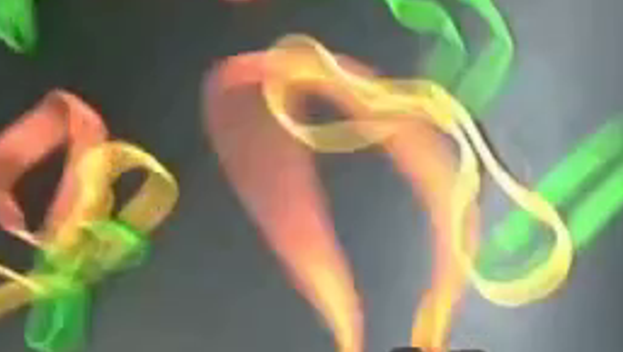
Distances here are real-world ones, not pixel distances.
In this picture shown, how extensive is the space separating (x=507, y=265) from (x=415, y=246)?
0.117 feet

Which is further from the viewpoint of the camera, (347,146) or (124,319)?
(124,319)

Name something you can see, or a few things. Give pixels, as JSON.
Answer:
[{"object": "orange-yellow band", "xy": [362, 163]}]

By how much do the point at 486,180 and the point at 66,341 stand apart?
20.3 cm

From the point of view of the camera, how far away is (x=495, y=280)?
0.28 meters

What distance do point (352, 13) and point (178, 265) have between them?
4.98 inches

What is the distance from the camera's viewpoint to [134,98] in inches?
13.94

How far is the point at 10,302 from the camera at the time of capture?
1.233 feet

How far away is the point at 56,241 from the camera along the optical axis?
0.37 meters

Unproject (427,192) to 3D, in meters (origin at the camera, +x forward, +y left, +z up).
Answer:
(0.293, -0.044, -0.007)

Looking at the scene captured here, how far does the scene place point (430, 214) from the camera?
0.958 ft

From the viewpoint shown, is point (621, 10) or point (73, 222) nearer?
point (621, 10)

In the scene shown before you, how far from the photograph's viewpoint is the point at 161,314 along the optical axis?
340 mm

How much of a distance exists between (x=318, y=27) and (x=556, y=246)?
0.13m

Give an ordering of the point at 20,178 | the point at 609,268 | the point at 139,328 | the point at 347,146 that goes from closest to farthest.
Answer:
the point at 609,268 < the point at 347,146 < the point at 139,328 < the point at 20,178

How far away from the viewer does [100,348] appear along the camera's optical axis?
352 millimetres

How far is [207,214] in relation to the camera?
1.095 feet

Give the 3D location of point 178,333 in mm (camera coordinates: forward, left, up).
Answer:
(335, 56, -67)
